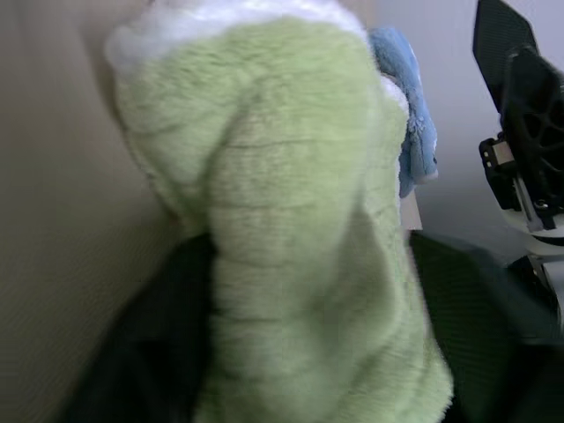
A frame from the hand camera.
Estimate how far from the lens the point at column 232, row 171 is. Measure in cm. Answer in a sentence.
The point at column 232, row 171 sits about 7.4 centimetres away.
Estimate the distance from the camera to the point at column 309, row 212. Measure in cm. Tell me briefly.
About 7.5 centimetres from the camera.
Camera distance of the green towel at pixel column 300, row 229 (cm)? Answer in a sentence.
The green towel at pixel column 300, row 229 sits about 7.5 centimetres away.
What's the z-distance of the point at column 263, row 286 from the camera (cm)? Answer in a sentence.
It's 7.4 centimetres away.
what's the real distance the green towel at pixel column 300, row 229 to the point at column 232, row 171
Measure in cm. Tell me briefly.
Estimated: 1.9 centimetres.
distance camera the point at column 195, row 296
Measure in cm. Tell me briefly.
7.1 centimetres or so.
At what distance from the camera does the point at column 278, row 255 appear (cm)? Tell me briefly.
7.4 centimetres from the camera.
